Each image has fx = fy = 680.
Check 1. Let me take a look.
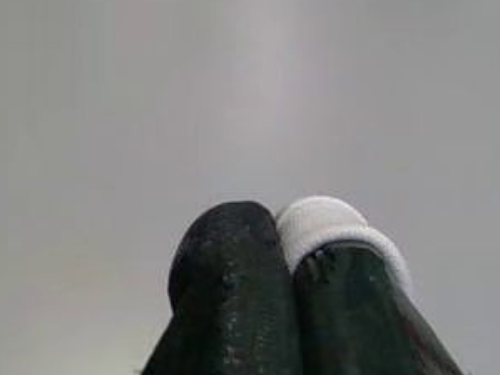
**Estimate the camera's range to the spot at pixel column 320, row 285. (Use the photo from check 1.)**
7.3 cm.

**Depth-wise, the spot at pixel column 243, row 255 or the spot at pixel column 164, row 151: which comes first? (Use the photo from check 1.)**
The spot at pixel column 243, row 255.

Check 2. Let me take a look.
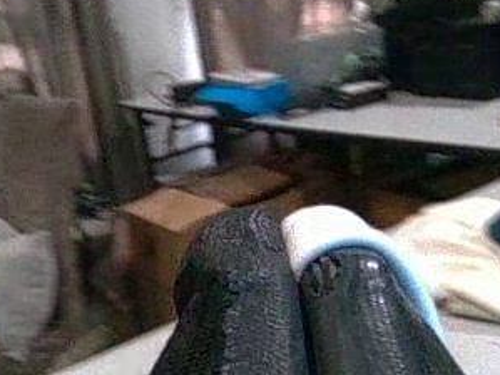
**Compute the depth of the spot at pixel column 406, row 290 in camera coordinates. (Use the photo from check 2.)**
7.8 cm.

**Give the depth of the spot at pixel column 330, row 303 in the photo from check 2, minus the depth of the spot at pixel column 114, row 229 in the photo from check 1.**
-21.8 cm.

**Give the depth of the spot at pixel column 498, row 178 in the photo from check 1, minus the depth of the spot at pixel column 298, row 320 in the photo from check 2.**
25.6 cm.

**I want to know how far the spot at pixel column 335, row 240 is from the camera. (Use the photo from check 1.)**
8.0 cm.

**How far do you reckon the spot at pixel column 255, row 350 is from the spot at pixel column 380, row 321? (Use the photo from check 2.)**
1.4 cm.

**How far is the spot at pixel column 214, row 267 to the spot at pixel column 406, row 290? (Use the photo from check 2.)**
2.2 cm.

